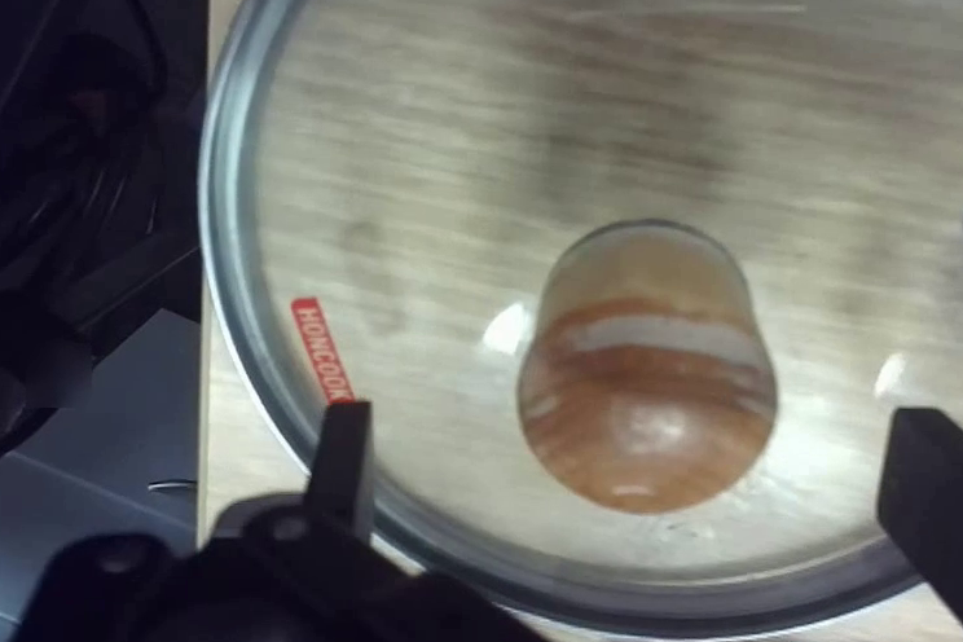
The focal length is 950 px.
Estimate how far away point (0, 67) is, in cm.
21.6
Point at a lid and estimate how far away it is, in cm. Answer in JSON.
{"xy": [816, 56], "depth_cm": 17.3}
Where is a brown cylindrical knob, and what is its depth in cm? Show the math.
Pixel: (649, 395)
Edges: (518, 405), (759, 333)
Apparent size = sqrt((759 - 518)**2 + (405 - 333)**2) = 252 px
Real size ~ 3.4 cm
Depth = focal length * real size / apparent size = 950 * 3.4 / 252 = 12.8 cm
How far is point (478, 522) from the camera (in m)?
0.23
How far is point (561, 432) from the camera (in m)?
0.12
